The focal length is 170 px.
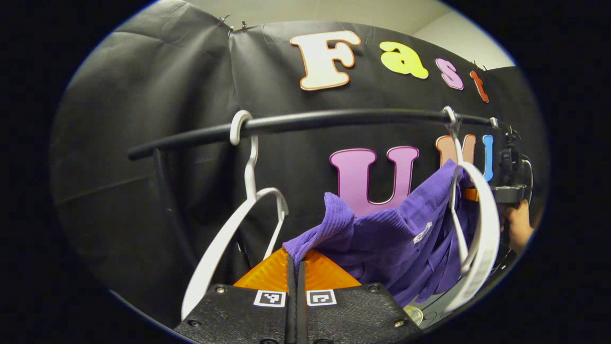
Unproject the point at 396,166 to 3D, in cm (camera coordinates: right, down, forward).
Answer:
(30.4, -1.9, 50.7)

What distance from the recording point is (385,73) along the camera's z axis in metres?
0.472

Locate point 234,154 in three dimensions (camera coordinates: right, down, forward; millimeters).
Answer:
(-205, -57, 452)

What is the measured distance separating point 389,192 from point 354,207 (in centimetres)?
13.5

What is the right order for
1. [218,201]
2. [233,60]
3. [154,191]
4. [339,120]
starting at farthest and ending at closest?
[233,60] > [218,201] > [154,191] > [339,120]

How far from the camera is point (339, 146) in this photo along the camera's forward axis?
50.7 centimetres

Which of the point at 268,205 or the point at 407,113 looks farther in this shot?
the point at 268,205

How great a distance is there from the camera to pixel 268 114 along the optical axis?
50.1cm

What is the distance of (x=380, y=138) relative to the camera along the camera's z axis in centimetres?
49.9

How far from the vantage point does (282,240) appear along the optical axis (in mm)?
516

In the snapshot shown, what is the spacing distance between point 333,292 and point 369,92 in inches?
23.43

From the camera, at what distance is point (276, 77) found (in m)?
0.491

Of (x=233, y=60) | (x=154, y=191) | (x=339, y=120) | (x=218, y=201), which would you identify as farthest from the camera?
(x=233, y=60)

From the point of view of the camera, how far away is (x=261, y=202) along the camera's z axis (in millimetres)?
485

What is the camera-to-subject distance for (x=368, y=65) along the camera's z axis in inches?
18.58

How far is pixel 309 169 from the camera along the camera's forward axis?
1.685 feet

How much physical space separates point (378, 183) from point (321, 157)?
0.214 meters

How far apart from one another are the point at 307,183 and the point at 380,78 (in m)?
0.495

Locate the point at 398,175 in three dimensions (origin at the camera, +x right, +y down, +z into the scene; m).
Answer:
(0.313, 0.017, 0.511)

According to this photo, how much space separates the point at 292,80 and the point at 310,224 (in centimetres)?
54.4

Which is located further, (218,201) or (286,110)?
(286,110)

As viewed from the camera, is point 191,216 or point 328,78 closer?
point 191,216

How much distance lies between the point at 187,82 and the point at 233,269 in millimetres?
635
